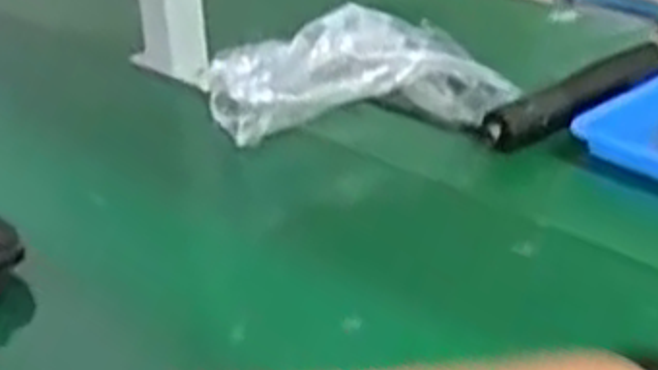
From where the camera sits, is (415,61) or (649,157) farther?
(415,61)

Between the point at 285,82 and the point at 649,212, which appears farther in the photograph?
the point at 285,82

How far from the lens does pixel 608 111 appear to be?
38.93 inches

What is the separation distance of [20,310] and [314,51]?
328 mm

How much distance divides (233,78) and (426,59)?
16.2 centimetres

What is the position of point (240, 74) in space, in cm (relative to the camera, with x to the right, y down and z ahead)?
(-7.1, -8.9, 104.5)

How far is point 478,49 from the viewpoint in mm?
1326

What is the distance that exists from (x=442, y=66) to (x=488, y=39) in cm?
26.3

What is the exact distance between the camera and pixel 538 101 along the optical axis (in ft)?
3.28

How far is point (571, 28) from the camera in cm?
131.4

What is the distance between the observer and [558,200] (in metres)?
0.93

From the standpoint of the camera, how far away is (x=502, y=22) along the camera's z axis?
1319mm

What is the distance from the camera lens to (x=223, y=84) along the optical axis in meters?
1.04

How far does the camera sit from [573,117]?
0.99 meters

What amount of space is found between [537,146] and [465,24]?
0.37m

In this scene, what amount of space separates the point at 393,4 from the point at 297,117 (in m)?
0.31

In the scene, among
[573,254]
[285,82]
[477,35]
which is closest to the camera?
[573,254]

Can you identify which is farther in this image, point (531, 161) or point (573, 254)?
point (531, 161)

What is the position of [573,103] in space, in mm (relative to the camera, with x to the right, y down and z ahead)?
(191, -64, 1002)

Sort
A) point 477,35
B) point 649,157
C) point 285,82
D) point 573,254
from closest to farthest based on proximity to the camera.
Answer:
point 573,254 < point 649,157 < point 285,82 < point 477,35

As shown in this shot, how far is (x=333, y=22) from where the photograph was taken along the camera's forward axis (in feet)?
3.57

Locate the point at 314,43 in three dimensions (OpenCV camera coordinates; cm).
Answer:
(-1.2, -11.7, 107.3)

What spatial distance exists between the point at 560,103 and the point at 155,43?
0.41 metres
